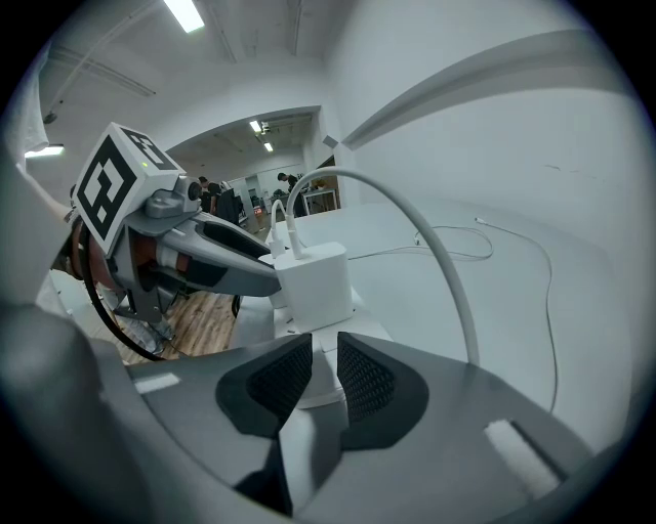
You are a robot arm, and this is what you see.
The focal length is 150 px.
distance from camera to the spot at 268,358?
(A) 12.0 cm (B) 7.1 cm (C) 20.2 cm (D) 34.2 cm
B
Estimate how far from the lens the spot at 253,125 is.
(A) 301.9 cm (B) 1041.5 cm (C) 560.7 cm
A
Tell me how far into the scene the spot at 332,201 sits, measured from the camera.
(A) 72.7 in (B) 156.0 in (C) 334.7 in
B
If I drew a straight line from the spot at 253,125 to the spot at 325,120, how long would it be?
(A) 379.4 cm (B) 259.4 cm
B
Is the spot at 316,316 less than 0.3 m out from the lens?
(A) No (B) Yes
B
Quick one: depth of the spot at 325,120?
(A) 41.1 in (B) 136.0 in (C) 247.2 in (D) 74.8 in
D
